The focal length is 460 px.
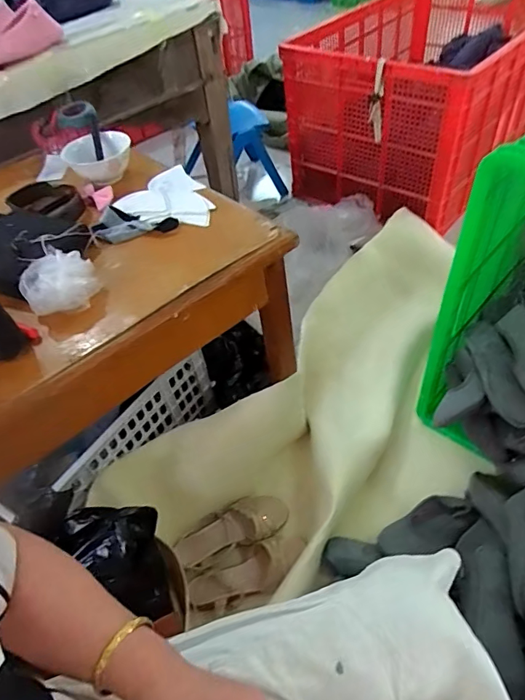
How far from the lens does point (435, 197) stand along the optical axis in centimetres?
148.7

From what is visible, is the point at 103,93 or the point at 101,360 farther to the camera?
the point at 103,93

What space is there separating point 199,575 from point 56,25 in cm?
117.8

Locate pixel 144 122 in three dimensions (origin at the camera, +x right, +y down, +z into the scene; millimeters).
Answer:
(-302, -585, 1219)

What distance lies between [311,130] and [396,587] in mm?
1591

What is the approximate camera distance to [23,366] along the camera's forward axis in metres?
0.576

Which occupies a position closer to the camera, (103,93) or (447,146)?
(103,93)

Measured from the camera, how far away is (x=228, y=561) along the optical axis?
921 millimetres

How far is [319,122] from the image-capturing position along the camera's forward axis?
1.629 meters

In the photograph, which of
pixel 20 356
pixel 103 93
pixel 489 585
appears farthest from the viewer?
pixel 103 93

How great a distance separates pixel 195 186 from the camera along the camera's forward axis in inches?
33.00

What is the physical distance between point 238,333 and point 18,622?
898mm

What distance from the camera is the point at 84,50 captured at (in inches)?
41.46

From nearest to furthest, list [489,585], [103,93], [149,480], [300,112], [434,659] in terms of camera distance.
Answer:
[434,659]
[489,585]
[149,480]
[103,93]
[300,112]

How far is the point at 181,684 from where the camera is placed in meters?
0.342

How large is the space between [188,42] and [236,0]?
1.540 meters

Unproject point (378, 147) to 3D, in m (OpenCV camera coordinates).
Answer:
(0.376, -0.654, 1.487)

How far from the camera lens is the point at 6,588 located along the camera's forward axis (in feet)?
1.205

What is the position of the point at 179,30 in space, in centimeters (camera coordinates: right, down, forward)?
(-19.8, -76.8, 113.8)

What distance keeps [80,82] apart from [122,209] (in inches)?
17.55

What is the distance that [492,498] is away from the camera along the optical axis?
0.861m

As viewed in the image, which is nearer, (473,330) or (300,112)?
(473,330)

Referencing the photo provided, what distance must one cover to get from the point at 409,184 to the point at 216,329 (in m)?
1.108
